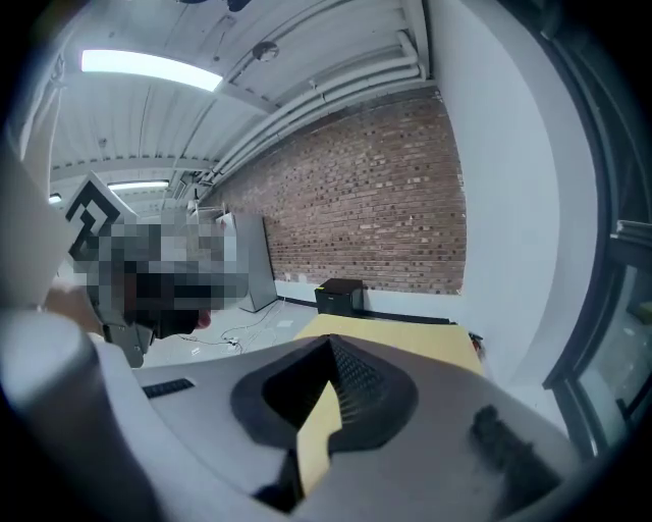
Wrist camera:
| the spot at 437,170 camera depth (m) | 1.170 |
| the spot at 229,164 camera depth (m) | 2.244 |
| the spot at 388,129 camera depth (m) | 1.270 |
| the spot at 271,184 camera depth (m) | 2.224 |
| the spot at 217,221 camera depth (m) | 2.055 |
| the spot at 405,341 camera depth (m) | 0.459 |
